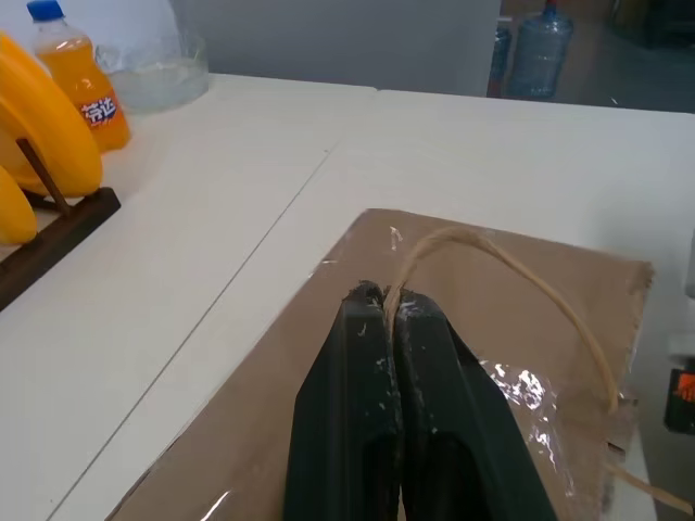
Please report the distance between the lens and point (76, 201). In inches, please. Point (76, 201) sits about 16.8 in away.
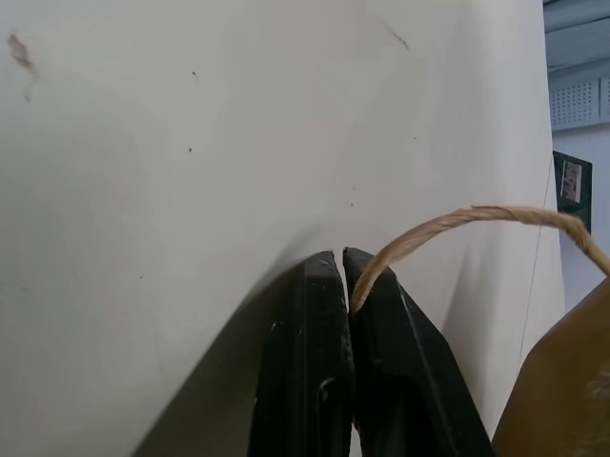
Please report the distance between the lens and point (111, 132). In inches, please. Point (111, 132) sits about 2.5 in away.
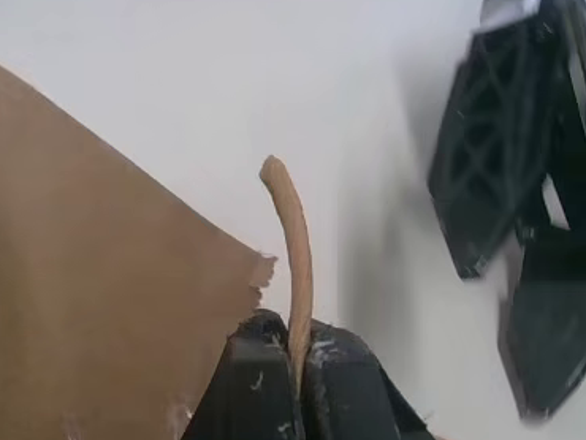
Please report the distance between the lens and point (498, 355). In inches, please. Point (498, 355) sits about 8.3 in away.
